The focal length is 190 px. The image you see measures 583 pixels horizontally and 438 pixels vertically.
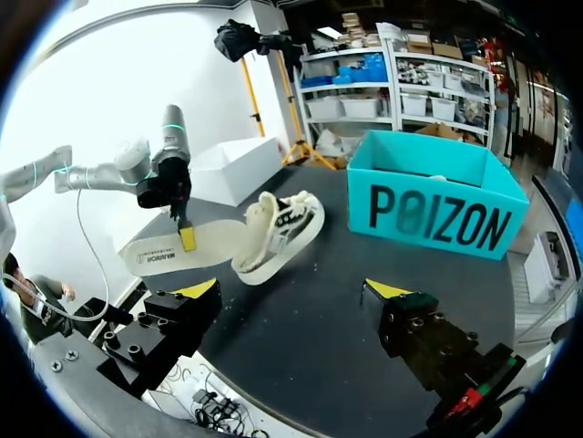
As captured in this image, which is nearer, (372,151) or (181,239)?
(181,239)

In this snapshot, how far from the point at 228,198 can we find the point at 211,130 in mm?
1505

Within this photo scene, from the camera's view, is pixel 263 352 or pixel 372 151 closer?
pixel 263 352

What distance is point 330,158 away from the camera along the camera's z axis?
245.0 cm

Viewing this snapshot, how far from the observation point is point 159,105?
3.841 feet

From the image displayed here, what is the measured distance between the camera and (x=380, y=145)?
0.517m

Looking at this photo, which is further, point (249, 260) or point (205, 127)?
point (205, 127)

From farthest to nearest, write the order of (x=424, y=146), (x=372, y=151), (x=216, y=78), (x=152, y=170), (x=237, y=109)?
(x=237, y=109) → (x=216, y=78) → (x=372, y=151) → (x=424, y=146) → (x=152, y=170)

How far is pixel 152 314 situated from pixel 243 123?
2.340 m

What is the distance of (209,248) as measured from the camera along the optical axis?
1.046 ft

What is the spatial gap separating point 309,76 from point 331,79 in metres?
0.473

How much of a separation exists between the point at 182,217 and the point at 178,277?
0.212 meters

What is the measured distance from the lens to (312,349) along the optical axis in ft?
0.783

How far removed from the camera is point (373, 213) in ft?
1.172

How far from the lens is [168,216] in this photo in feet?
2.303

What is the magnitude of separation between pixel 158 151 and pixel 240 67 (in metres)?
2.216

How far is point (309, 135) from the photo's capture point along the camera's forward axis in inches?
98.87

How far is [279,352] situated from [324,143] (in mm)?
2615

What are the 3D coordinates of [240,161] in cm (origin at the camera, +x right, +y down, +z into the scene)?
(-16.8, -18.1, 60.1)

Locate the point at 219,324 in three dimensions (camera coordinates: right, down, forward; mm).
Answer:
(-136, 201, 300)

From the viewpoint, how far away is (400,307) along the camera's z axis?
0.067 meters

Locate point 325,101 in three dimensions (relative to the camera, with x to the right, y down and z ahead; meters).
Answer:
(0.407, -1.379, 2.006)

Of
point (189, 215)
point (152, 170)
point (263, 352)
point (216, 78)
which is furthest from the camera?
point (216, 78)
